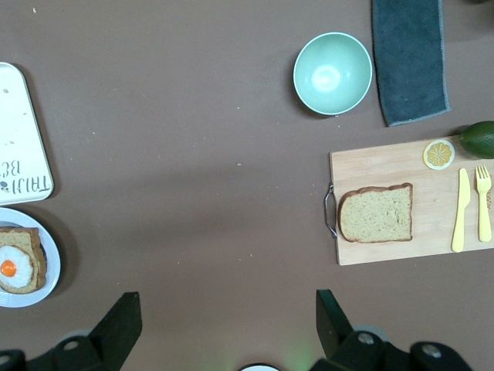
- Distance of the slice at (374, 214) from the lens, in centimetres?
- Approx. 58.7 cm
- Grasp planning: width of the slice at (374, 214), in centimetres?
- Approx. 14.7 cm
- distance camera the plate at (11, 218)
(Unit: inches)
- Approx. 23.4 in
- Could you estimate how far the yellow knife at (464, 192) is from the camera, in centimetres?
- Approx. 58.6 cm
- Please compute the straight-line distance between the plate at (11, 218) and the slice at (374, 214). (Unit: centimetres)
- Approx. 72.7 cm
